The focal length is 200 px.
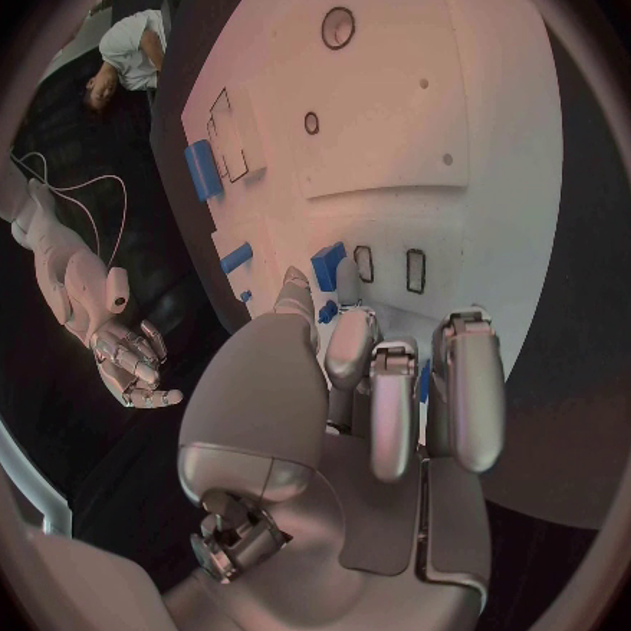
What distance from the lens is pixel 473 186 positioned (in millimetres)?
70

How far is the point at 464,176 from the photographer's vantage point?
6.6 cm

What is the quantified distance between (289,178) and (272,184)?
0.02m

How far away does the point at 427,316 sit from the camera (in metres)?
0.12

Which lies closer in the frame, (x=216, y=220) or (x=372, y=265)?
(x=372, y=265)

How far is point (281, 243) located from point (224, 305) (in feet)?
1.18

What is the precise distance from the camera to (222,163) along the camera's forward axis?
17.4cm

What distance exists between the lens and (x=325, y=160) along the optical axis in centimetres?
11.1

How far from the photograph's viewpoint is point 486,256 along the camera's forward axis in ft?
0.26

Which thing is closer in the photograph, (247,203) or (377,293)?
(377,293)

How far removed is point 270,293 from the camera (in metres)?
0.24

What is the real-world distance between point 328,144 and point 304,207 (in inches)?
2.11

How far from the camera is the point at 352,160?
0.10 m

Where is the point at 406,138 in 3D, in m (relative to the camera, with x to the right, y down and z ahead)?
(0.044, -0.069, 0.076)

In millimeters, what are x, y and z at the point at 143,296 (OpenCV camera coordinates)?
(-753, -69, 666)

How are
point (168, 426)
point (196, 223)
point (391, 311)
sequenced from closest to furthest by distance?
point (391, 311), point (196, 223), point (168, 426)

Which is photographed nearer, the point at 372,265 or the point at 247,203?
the point at 372,265

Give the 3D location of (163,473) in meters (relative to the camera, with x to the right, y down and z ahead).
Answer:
(-0.742, 0.609, 0.663)

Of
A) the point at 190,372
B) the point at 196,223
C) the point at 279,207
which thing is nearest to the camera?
the point at 279,207

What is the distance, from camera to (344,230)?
0.430 feet

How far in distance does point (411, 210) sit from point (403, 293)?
4.4cm

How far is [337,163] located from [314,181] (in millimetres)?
23

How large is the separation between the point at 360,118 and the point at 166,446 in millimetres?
1173
